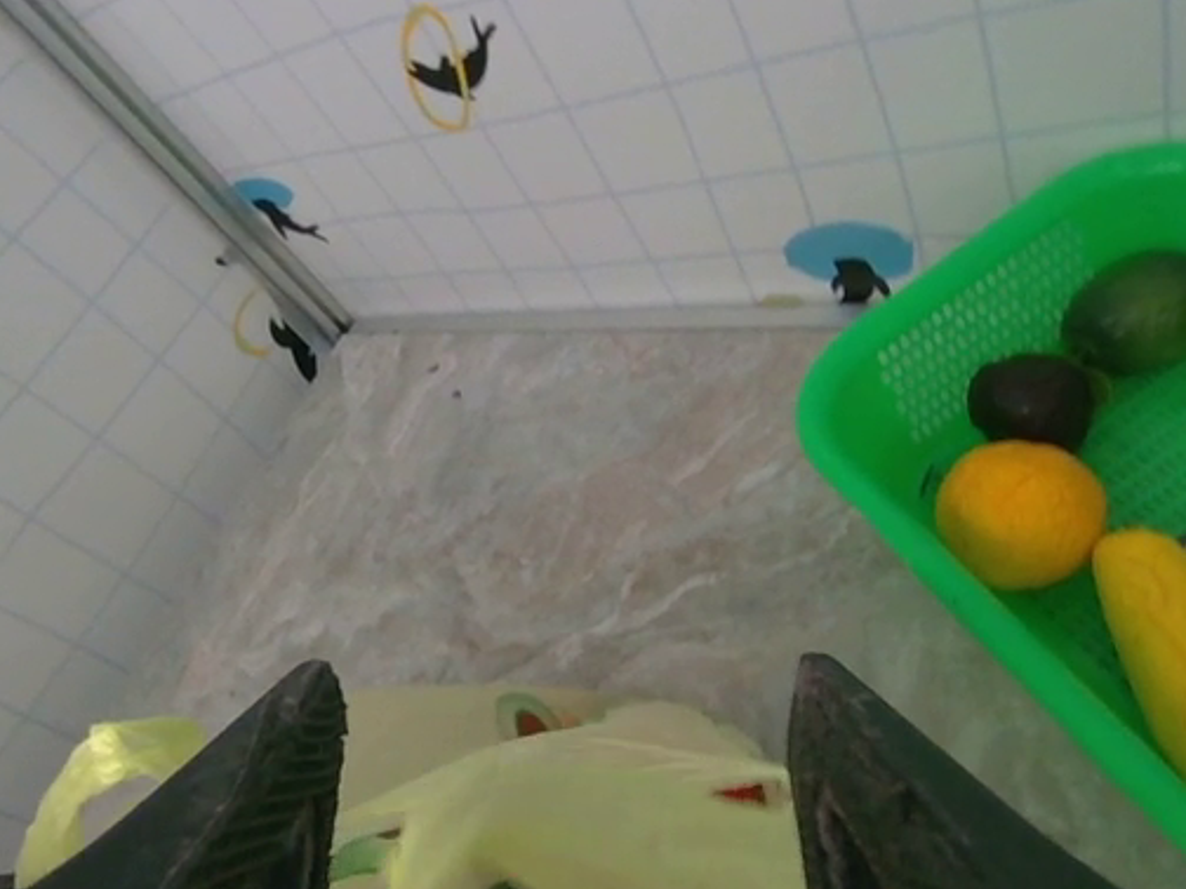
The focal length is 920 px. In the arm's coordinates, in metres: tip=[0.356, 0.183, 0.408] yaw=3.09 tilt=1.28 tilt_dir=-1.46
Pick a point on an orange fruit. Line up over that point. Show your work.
Orange fruit: pixel (1020, 509)
Going straight down, the gripper lands: below the picture
Gap right in the picture ≈ 0.066 m
Gap up in the picture ≈ 0.216 m
Picture right, in the arm's axes = (cos(yaw), sin(yaw)) = (cos(3.09), sin(3.09)) = (-0.999, 0.052)
Picture up, in the arm's axes = (-sin(yaw), cos(yaw)) = (-0.052, -0.999)
Move = gap right · picture right + gap up · picture up = 0.066 · (-0.999, 0.052) + 0.216 · (-0.052, -0.999) = (-0.077, -0.212) m
Target = tip + move = (0.356, 0.183) + (-0.077, -0.212) = (0.279, -0.029) m
Length of the move = √((-0.077)² + (-0.212)²) = 0.226 m
Already lined up (within 0.02 m)? 0.226 ≥ 0.02, so no
